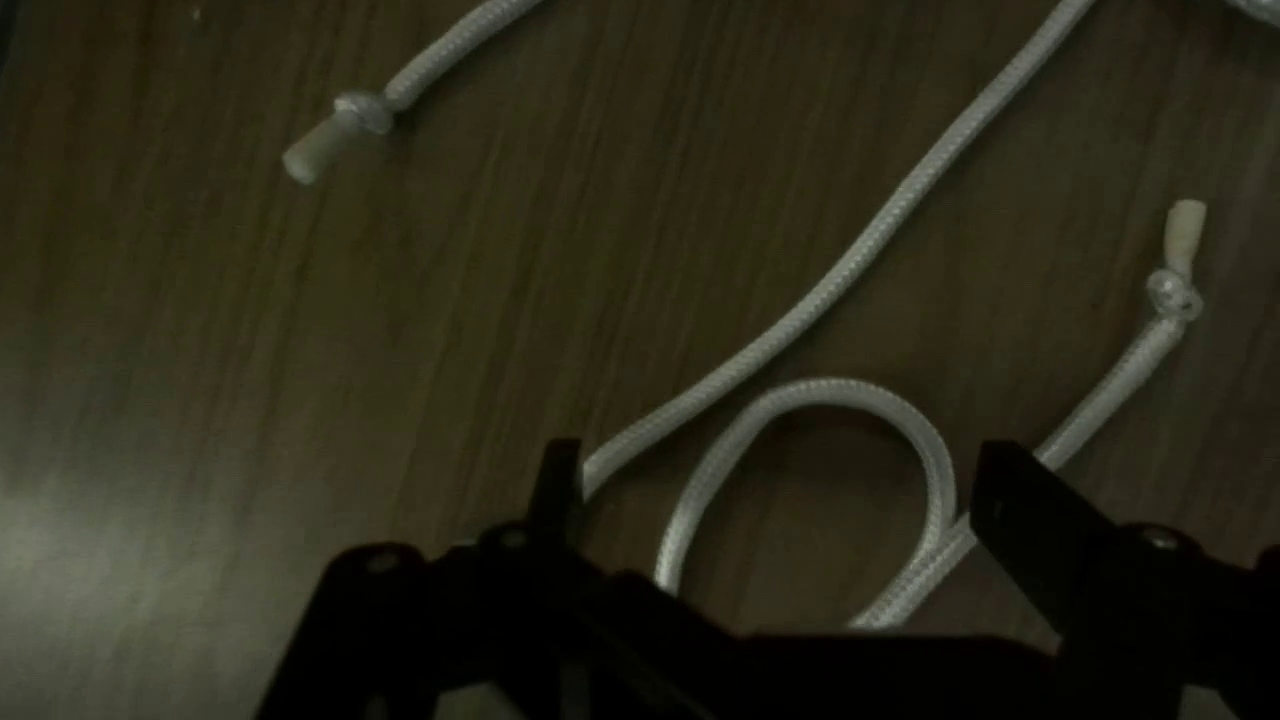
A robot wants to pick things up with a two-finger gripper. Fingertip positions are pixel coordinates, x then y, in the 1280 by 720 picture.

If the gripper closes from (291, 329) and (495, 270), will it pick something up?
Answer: No

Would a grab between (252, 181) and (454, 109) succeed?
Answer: Yes

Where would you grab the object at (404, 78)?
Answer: [[276, 97], [423, 186]]

